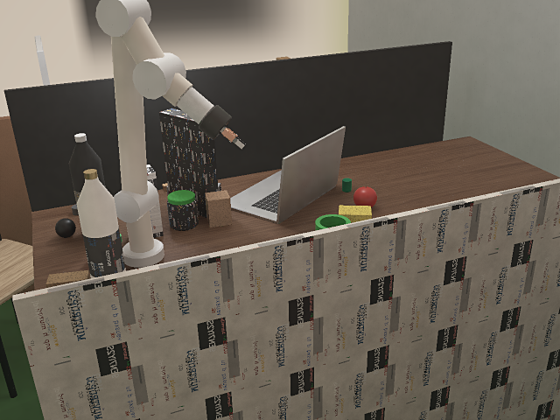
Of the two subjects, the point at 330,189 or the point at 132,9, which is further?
the point at 330,189

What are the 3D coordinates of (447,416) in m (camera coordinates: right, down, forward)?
(0.510, 0.630, 1.811)

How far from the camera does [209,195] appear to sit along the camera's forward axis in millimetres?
1803

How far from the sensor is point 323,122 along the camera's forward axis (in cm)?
243.5

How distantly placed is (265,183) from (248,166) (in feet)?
1.09

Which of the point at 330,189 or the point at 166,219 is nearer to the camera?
the point at 166,219

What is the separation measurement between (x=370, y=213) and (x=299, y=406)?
590 millimetres

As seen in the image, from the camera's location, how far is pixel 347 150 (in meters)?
2.53

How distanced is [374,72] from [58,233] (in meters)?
1.39

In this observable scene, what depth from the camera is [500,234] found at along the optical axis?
1.58 meters

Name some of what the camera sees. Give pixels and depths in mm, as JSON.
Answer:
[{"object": "jar", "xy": [182, 210], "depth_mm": 1758}, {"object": "box", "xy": [218, 208], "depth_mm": 1788}]

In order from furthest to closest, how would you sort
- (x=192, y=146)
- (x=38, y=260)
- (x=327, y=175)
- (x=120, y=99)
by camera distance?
(x=327, y=175)
(x=192, y=146)
(x=38, y=260)
(x=120, y=99)

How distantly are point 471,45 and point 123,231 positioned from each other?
11.788 feet

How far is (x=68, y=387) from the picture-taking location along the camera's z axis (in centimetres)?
127.0

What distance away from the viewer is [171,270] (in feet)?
4.10

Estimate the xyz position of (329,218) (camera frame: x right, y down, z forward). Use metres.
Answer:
(0.146, 0.024, 1.752)

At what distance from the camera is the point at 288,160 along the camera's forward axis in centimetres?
172.1

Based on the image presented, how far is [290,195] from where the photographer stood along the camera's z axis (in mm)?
1812
